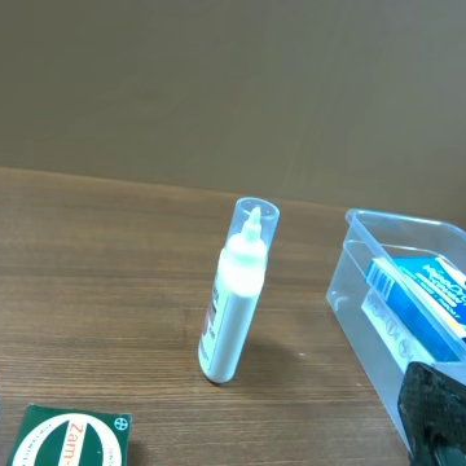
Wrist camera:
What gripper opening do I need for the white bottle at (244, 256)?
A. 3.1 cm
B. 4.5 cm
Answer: A. 3.1 cm
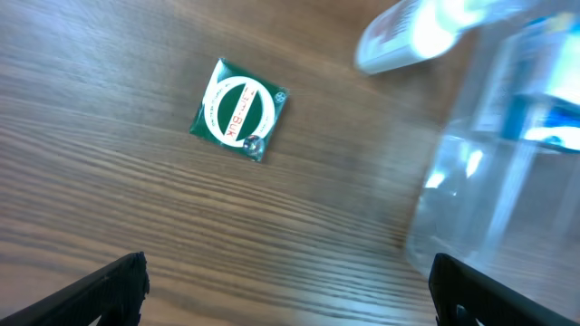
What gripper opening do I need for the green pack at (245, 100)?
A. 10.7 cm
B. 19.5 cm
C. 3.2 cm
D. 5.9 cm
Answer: D. 5.9 cm
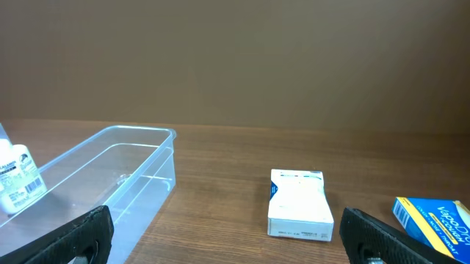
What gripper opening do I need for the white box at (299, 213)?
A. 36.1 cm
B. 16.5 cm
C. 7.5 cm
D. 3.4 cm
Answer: C. 7.5 cm
